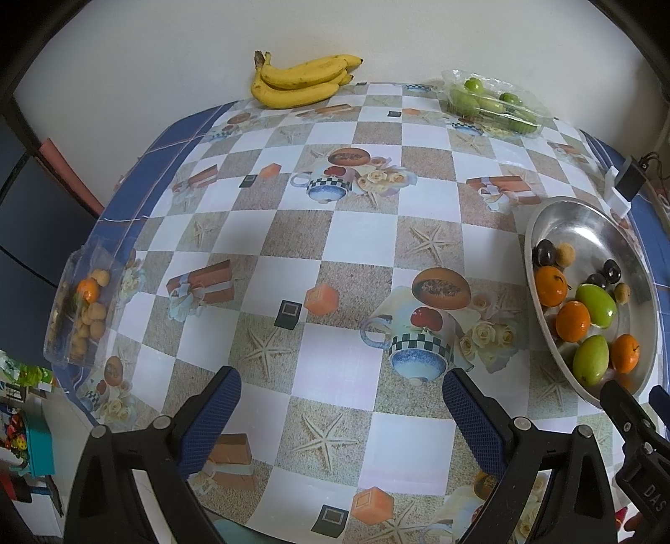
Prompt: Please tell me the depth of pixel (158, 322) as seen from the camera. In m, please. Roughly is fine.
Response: ~0.24 m

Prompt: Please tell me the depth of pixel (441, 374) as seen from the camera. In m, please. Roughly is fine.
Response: ~0.18 m

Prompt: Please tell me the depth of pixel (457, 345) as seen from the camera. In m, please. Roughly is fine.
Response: ~0.19 m

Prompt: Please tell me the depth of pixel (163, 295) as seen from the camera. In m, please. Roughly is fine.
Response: ~0.25 m

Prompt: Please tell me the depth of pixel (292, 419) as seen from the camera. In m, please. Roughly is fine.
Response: ~0.19 m

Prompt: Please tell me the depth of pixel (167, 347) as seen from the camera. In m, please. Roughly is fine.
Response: ~0.23 m

